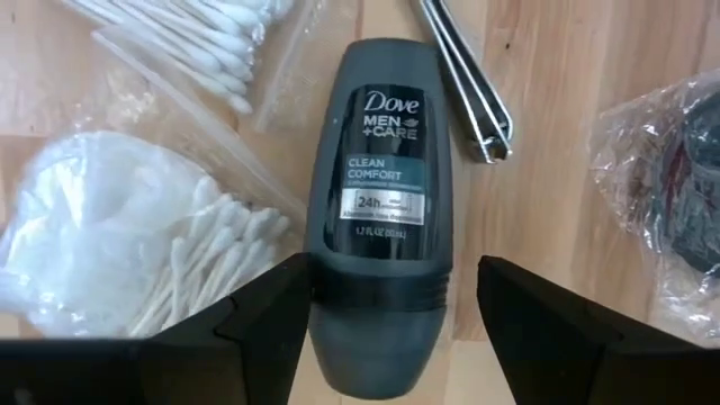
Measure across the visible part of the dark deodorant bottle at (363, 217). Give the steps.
Actual size ≈ 4.3 cm
Edge pixels: (307, 216), (451, 221)
Size in the image = √((451 - 307)² + (221 - 216)²) = 144 px
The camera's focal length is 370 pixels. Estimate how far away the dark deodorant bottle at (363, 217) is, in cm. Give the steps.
Distance from the camera = focal length × actual size / size in the image = 370 × 4.3 / 144 = 11.0 cm
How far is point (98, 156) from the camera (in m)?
0.110
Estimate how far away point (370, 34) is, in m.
0.128
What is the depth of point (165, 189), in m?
0.114
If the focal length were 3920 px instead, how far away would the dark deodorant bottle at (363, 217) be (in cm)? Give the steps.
Distance from the camera = focal length × actual size / size in the image = 3920 × 4.3 / 144 = 117.1 cm
